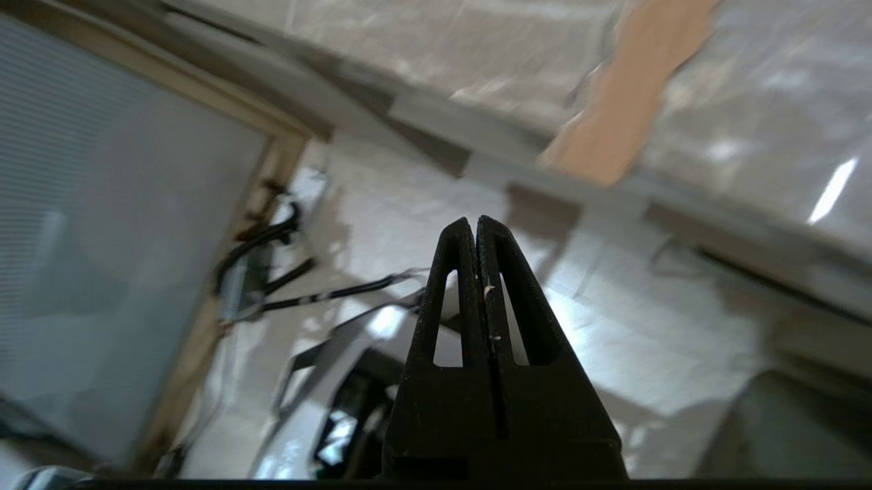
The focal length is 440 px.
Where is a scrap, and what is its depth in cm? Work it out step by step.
Position in the image: (633, 96)
Edge pixels: (600, 65), (662, 101)
Apparent size = √((662 − 600)² + (101 − 65)²) = 72 px
Actual size ≈ 2.6 cm
Depth = focal length × actual size ÷ apparent size = 440 × 2.6 ÷ 72 = 15.9 cm
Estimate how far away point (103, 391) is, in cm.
111.4
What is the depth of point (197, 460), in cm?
135.9
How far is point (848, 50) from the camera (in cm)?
14.1
